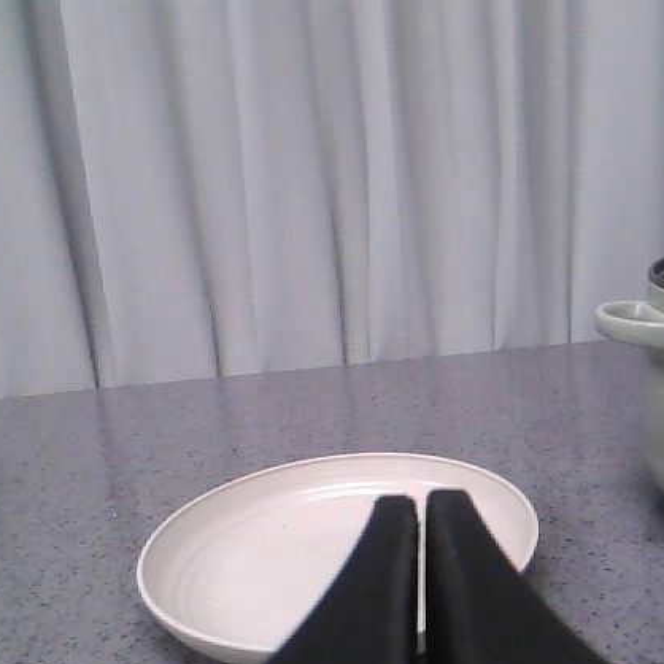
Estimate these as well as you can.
(1) In the gripper's frame of reference, is the cream plate up or down from the jaws' axis, and how much? Reply in plain English.
Solution: Shift 18.0 centimeters down to line up.
(2) Should the hand be moved left or right to match up with the cream plate? Reply in plain English.
Solution: Left, judging by the image.
(3) How far does the arm still need to advance before the fingertips are even with the cream plate? Reply in plain English.
Solution: Still 23.5 centimeters.
